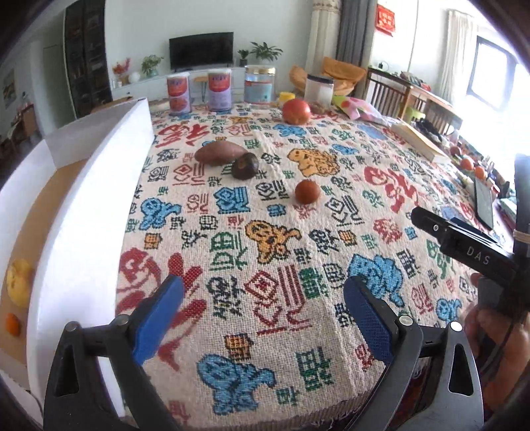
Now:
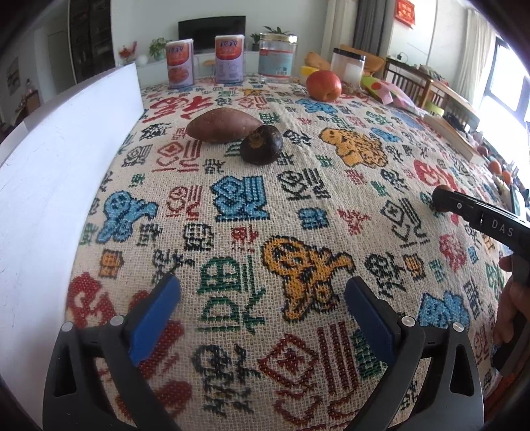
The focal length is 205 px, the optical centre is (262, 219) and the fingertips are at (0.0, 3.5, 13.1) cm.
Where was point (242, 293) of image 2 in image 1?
[235, 249]
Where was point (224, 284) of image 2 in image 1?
[224, 245]
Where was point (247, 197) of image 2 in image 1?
[236, 199]
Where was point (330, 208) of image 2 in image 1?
[288, 204]
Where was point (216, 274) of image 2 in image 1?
[220, 241]
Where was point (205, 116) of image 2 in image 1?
[206, 147]
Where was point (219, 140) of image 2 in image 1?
[217, 163]
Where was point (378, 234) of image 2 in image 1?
[320, 218]
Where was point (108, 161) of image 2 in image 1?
[136, 178]
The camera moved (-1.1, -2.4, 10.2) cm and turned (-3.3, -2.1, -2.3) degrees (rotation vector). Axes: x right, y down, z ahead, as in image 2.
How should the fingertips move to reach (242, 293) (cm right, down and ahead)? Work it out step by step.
In image 1: (235, 249)
Lens distortion: small
Without the rotation = (235, 249) rotated by (3.3, 2.1, 2.3) degrees = (242, 236)
Disparity in y = 236 - 293 = -57 px
Pixels from centre = 236 - 219 = 17 px
Depth = (focal length * move down - pixels from centre * move ahead) / disparity = (205 * (-2.4) - 17 * 10.2) / (-57) = (-492 - 173.4) / (-57) = -665.4 / (-57) = 11.7 cm
Right of the camera: about -1.2 cm
Down from the camera: about 4.4 cm
From the fingertips = (right, down, depth) - fingertips = (-1.2, 4.4, 11.7) - (0.0, 3.5, 13.1) = (-1.2, 0.9, -1.4) cm
Between the fingers? yes
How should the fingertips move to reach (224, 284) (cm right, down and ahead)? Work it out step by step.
In image 1: (224, 245)
Lens distortion: small
Without the rotation = (224, 245) rotated by (3.3, 2.1, 2.3) degrees = (231, 232)
Disparity in y = 232 - 284 = -52 px
Pixels from centre = 232 - 219 = 13 px
Depth = (focal length * move down - pixels from centre * move ahead) / disparity = (205 * (-2.4) - 13 * 10.2) / (-52) = (-492 - 132.6) / (-52) = -624.6 / (-52) = 12.0 cm
Right of the camera: about -2.3 cm
Down from the camera: about 4.0 cm
From the fingertips = (right, down, depth) - fingertips = (-2.3, 4.0, 12.0) - (0.0, 3.5, 13.1) = (-2.3, 0.5, -1.1) cm
Between the fingers? maybe
